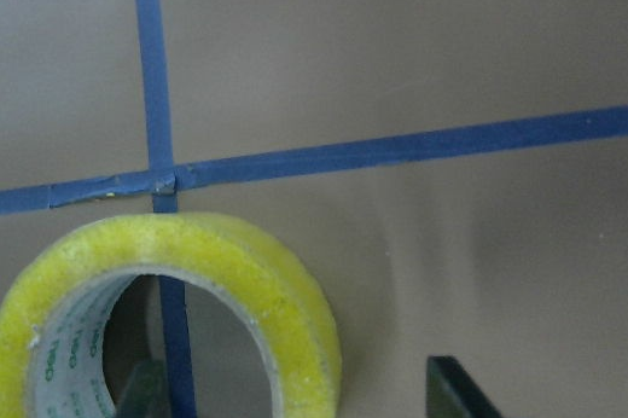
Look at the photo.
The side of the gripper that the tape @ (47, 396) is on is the left.
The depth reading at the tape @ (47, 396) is 18 cm.
